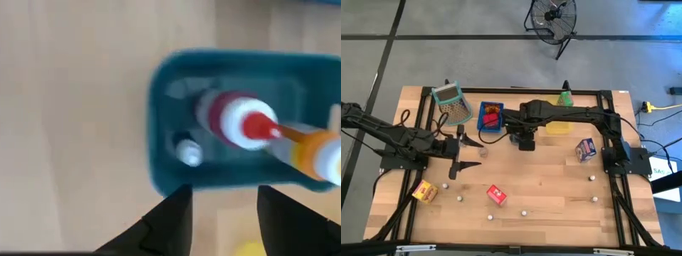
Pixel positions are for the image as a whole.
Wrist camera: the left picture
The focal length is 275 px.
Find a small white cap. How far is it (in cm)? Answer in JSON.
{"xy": [187, 152], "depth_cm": 20.2}
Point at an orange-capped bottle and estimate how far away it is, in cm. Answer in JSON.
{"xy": [330, 158], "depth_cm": 16.8}
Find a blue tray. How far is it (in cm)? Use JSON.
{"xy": [163, 127], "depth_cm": 23.3}
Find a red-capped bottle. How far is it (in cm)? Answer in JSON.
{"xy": [239, 121], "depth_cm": 14.6}
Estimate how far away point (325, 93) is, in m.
0.23
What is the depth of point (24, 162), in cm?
22.0
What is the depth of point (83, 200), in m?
0.24
